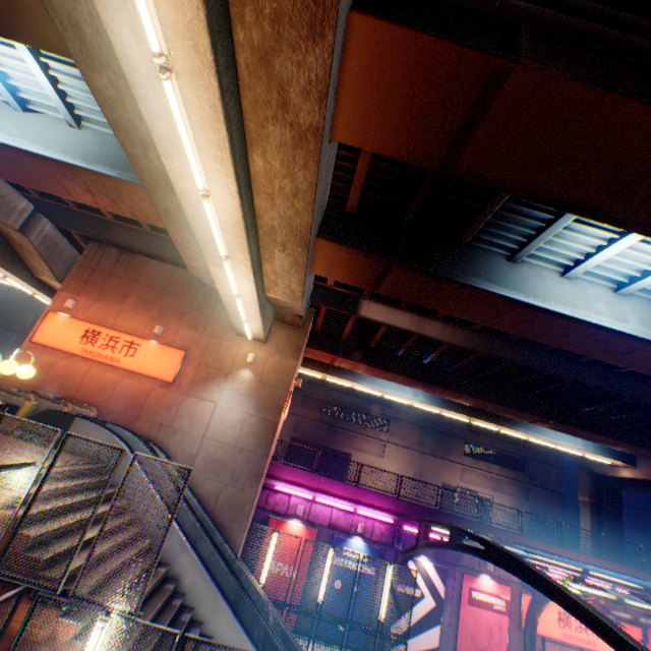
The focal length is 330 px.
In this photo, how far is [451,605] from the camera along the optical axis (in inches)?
669

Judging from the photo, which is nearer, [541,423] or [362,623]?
[362,623]

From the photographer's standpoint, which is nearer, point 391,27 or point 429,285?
point 391,27

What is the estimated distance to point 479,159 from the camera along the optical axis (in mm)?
6059

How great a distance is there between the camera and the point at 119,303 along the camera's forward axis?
16.1m

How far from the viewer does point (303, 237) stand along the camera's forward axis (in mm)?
8336

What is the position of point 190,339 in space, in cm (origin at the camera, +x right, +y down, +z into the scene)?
(-657, 67, 1588)

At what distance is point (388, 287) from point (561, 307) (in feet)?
17.1

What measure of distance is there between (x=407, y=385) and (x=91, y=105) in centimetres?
2021

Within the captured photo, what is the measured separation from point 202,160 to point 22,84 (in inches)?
325

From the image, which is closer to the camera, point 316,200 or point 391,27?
point 391,27

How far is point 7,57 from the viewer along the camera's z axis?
8.63m

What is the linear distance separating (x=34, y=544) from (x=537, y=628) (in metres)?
22.9

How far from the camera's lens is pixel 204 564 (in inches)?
377

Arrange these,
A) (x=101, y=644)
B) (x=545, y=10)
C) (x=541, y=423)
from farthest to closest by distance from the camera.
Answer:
(x=541, y=423), (x=101, y=644), (x=545, y=10)

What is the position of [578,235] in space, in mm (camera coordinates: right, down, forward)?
(6874, -2448, 8852)

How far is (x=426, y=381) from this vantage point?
20203 millimetres

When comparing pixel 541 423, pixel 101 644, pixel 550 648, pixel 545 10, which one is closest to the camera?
pixel 545 10

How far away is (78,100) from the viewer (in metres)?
9.36

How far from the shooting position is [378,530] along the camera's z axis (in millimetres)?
17734

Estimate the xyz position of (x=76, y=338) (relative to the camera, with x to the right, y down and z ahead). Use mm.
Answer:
(-11521, 589, 15078)

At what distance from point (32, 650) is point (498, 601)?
20.6 metres

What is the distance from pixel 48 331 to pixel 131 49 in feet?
50.0
